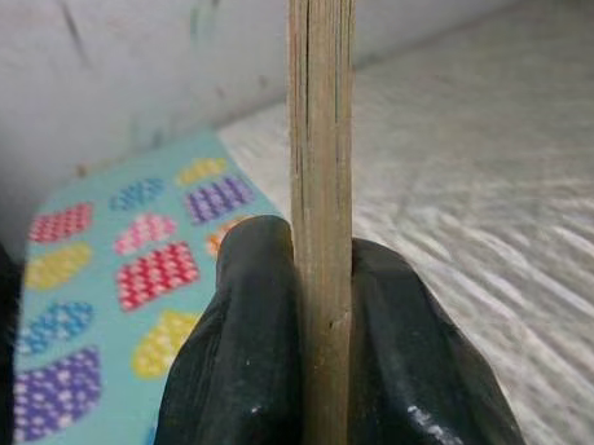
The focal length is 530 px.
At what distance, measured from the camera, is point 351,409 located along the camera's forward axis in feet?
0.258

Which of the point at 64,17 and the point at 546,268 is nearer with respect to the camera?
the point at 546,268

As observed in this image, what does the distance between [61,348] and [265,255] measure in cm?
77.0

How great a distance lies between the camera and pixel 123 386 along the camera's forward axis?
66.0cm

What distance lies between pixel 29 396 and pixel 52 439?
3.96 inches

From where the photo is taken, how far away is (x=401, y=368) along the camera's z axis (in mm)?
63

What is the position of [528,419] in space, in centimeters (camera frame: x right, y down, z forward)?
(21.1, 18.0, 48.6)

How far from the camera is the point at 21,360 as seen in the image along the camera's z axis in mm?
752

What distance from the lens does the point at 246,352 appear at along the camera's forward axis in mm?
64

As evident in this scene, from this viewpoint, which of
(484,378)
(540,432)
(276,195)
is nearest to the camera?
(484,378)

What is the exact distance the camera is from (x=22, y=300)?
880mm

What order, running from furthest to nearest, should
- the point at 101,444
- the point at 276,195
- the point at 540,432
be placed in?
1. the point at 276,195
2. the point at 101,444
3. the point at 540,432

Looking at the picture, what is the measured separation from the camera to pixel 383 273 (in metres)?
0.080

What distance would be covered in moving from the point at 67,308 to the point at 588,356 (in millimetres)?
723

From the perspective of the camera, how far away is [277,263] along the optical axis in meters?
0.082

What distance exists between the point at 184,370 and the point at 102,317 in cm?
78.6

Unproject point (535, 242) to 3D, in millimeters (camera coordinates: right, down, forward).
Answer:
(303, 26, 680)

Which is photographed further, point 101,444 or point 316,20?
point 101,444

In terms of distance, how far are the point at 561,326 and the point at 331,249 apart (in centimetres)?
56.2

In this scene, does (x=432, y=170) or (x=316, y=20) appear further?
(x=432, y=170)

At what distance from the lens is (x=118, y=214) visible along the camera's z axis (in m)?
1.061

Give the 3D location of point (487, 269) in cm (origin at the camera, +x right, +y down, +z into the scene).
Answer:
(23.6, 5.9, 66.2)
